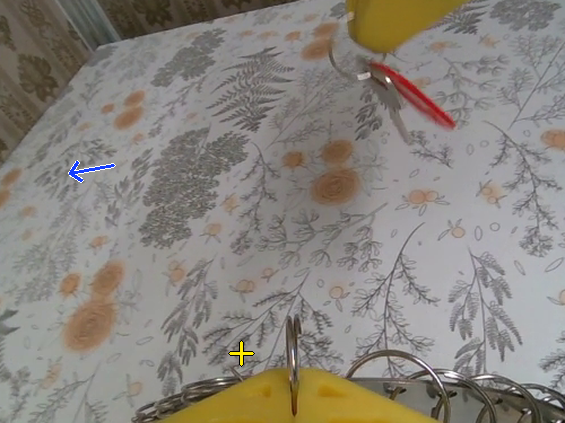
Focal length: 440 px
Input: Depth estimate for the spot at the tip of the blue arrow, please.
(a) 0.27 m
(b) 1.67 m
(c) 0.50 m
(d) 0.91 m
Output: c
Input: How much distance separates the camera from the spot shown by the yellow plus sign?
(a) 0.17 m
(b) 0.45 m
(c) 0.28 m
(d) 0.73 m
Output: c
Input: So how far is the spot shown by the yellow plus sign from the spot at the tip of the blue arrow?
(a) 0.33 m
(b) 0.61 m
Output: a
